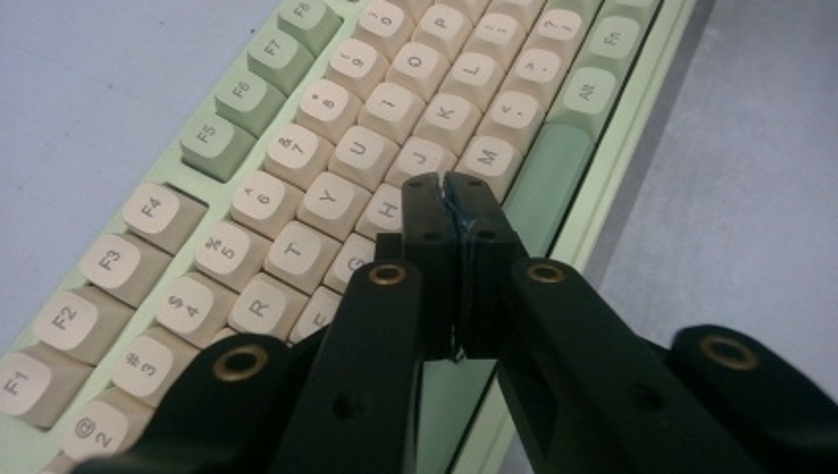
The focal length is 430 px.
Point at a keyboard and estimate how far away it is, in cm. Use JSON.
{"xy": [297, 149], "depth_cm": 13.5}
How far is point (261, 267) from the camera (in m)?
0.129
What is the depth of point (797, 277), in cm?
13.6
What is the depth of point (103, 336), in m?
0.122
